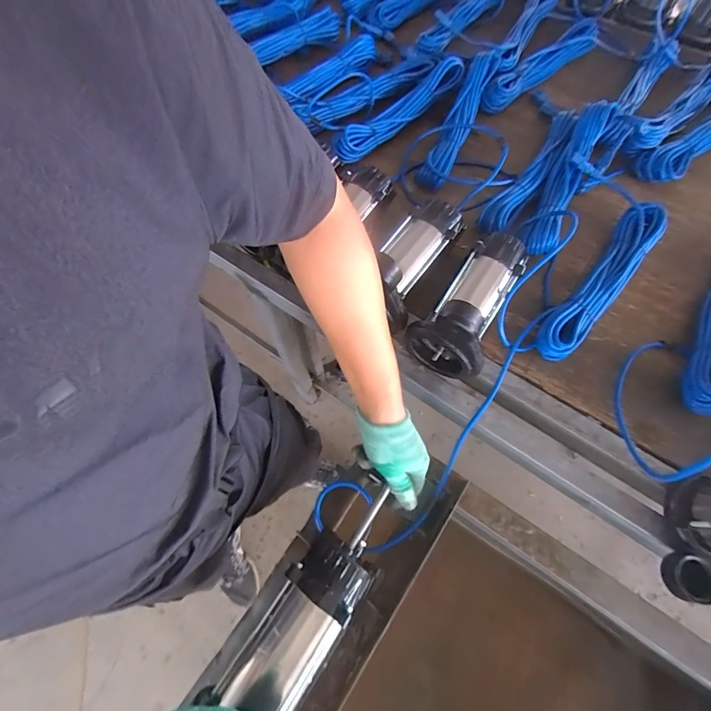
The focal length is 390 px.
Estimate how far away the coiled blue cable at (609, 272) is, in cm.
65.0
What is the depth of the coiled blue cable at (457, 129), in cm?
77.5
